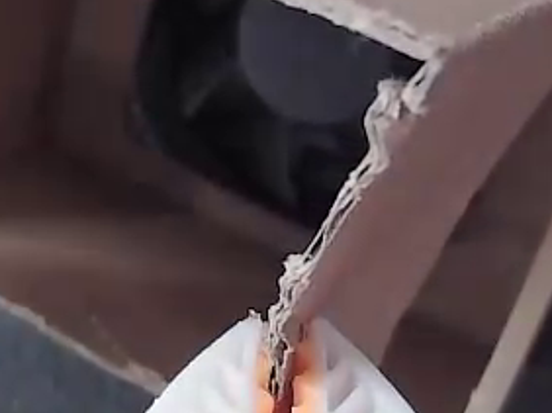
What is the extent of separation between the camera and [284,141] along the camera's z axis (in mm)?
288

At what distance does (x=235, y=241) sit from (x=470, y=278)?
7.0cm

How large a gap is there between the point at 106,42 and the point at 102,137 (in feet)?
0.101

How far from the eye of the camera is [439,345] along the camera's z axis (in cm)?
29.7

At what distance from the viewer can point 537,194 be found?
28.6cm

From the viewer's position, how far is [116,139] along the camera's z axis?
336 mm

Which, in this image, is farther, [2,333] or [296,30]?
[2,333]

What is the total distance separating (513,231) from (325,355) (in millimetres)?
163

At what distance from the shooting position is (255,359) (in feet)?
0.460

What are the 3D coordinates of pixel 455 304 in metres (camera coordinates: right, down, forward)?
(0.051, 0.028, 0.303)

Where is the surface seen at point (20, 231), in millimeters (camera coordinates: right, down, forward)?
(-71, 7, 293)

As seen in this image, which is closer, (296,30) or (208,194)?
(296,30)

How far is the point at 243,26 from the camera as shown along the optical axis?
282mm

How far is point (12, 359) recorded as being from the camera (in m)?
0.377

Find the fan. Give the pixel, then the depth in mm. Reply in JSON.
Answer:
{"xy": [257, 81], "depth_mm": 283}

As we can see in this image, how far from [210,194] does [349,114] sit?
0.217 ft

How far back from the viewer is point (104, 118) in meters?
0.335
